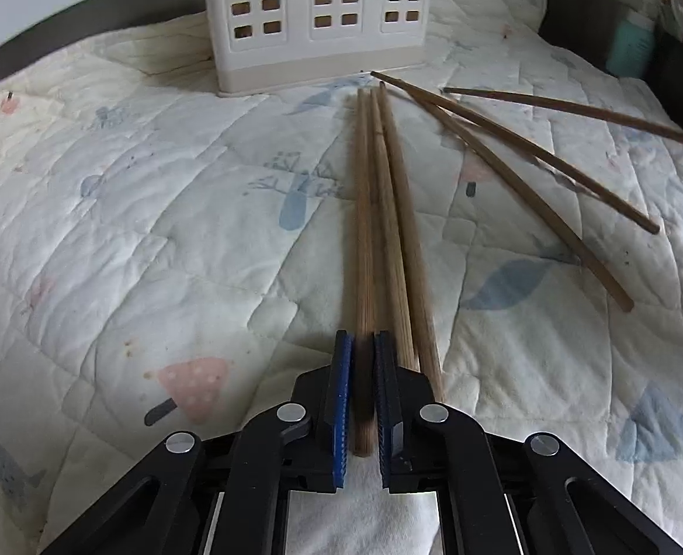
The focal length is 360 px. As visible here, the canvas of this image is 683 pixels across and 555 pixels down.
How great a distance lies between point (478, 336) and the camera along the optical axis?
0.130 meters

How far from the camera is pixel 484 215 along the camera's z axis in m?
0.168

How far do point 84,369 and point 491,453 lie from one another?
0.487ft

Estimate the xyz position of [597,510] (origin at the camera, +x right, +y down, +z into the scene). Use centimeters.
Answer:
(4.8, 4.7, 4.5)

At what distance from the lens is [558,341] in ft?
0.414

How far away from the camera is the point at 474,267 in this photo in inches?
5.89

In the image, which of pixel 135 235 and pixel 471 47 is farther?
pixel 471 47

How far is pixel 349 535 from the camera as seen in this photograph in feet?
0.298

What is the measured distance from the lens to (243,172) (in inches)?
7.48

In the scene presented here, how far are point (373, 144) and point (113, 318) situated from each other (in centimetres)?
16.6

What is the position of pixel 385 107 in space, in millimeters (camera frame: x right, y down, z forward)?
(29, -116, 225)

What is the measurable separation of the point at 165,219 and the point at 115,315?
0.058 metres

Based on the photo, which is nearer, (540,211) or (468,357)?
(468,357)

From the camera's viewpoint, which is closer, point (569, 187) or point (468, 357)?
point (468, 357)

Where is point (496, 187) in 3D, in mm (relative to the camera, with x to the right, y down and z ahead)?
(85, -49, 181)

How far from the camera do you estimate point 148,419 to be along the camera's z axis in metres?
0.110

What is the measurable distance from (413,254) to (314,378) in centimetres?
7.3

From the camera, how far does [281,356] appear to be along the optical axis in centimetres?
12.7

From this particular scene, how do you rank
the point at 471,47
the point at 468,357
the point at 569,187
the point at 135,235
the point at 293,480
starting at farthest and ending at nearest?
the point at 471,47, the point at 569,187, the point at 135,235, the point at 468,357, the point at 293,480

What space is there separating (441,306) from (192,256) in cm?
11.0

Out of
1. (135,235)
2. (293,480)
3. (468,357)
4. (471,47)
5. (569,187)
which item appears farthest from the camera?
(471,47)

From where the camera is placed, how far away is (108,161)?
0.672 feet

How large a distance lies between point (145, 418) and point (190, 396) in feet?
0.067
